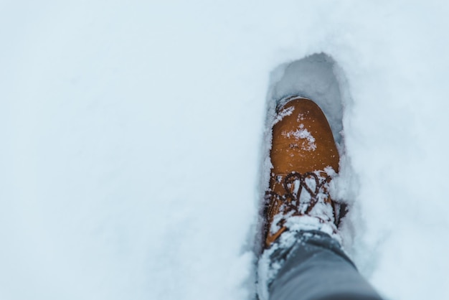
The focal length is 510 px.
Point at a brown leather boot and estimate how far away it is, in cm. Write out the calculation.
Location: (300, 168)
Edge pixels: (267, 247), (305, 99)
Size in the image = √((305 - 267)² + (247 - 99)²) = 153 px
Physical size ≈ 23.0 cm
Distance = focal length · physical size / size in the image = 510 · 23.0 / 153 = 76.7 cm
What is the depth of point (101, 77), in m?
0.667
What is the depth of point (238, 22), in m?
0.672
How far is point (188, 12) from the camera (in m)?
0.678
